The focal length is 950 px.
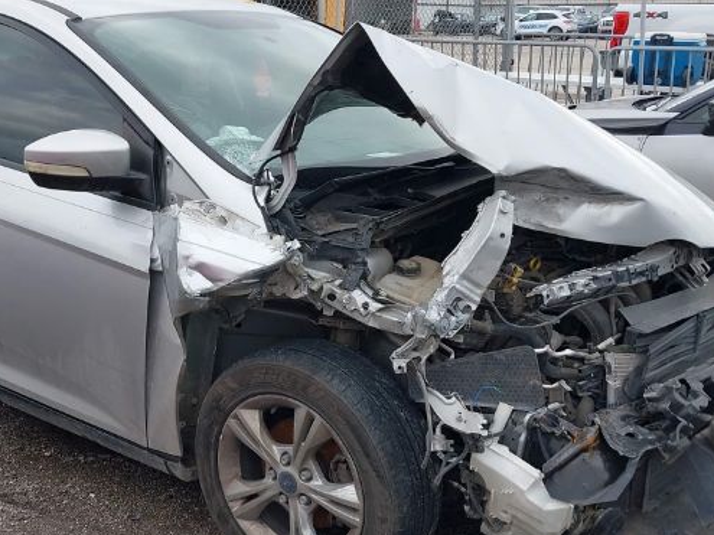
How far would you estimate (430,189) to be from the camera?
313 centimetres

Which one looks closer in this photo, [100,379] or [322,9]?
[100,379]

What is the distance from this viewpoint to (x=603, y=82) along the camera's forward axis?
10.9m

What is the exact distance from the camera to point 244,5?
418 centimetres

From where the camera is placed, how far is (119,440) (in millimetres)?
3151

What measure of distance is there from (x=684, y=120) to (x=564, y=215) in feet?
12.8

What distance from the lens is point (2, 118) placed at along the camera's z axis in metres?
3.37

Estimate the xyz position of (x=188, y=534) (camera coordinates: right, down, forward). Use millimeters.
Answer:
(-575, 913, 3189)

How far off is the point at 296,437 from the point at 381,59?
1122 millimetres

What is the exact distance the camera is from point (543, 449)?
2.54 meters

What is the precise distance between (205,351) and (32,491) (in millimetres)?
1049

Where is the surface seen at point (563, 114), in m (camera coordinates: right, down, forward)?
(0.63, -0.47, 3.03)

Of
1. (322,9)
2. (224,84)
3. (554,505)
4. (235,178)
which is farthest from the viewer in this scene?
(322,9)

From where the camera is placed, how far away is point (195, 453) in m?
2.99

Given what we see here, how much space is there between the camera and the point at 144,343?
294 cm

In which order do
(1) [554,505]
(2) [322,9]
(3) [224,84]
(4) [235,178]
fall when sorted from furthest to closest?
(2) [322,9] > (3) [224,84] > (4) [235,178] > (1) [554,505]

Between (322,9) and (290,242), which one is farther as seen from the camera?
(322,9)

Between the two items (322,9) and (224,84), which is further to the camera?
(322,9)

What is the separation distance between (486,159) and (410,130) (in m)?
0.90

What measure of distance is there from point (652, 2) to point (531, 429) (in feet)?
55.9

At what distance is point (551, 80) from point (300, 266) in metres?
8.95

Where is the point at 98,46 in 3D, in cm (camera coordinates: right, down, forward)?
(-89, -77, 324)

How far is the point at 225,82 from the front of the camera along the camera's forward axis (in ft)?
11.3
